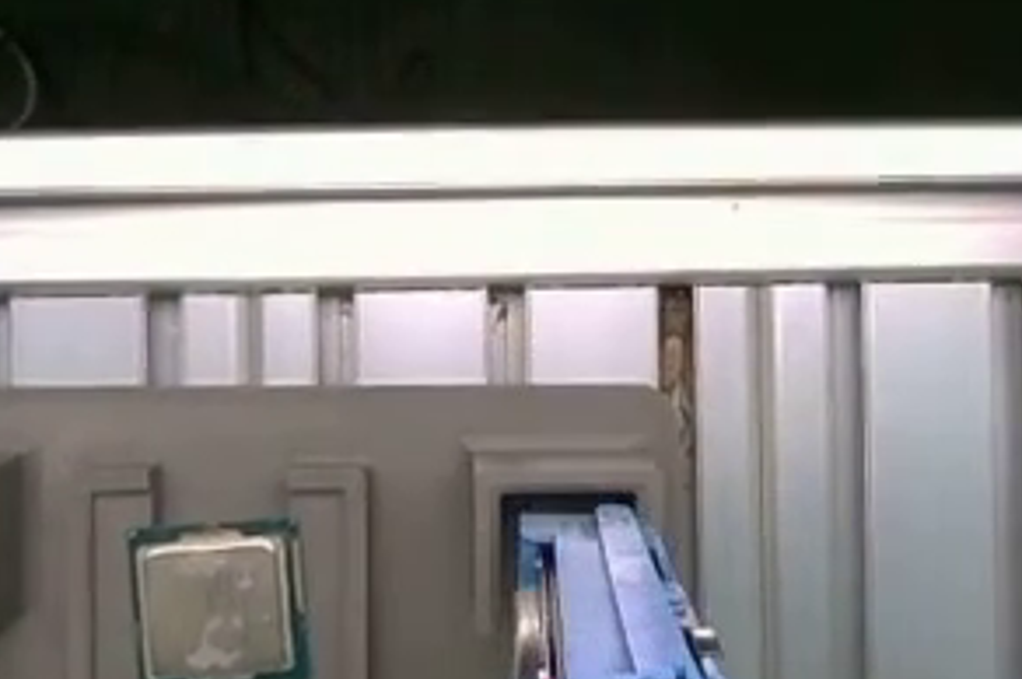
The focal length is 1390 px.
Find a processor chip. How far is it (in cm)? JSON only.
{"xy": [218, 586], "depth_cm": 30.1}
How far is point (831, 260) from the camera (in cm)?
33.0
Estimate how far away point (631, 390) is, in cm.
32.0
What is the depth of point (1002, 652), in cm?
33.0
